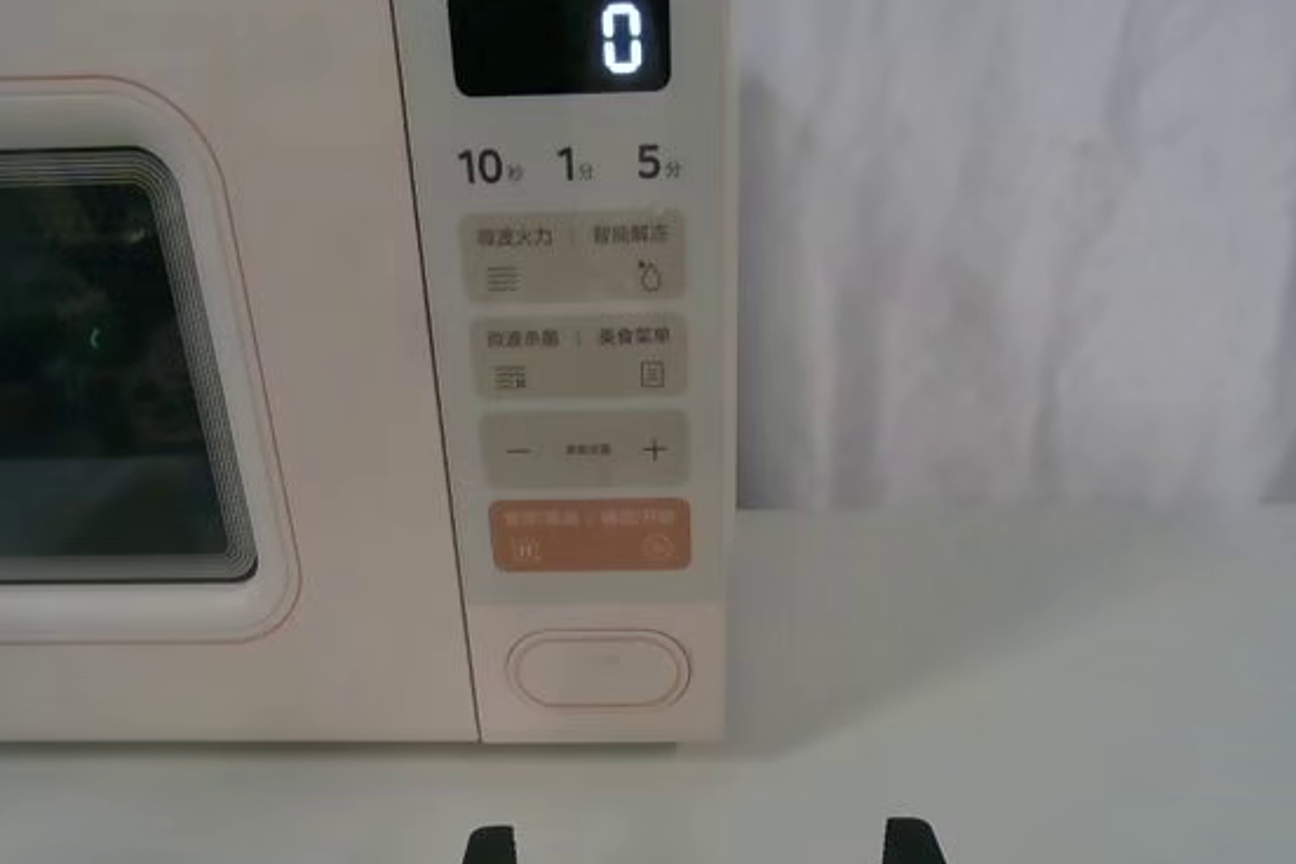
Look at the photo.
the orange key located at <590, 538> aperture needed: 2.2 centimetres
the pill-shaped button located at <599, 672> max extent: 5.8 centimetres
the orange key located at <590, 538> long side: 5.9 centimetres
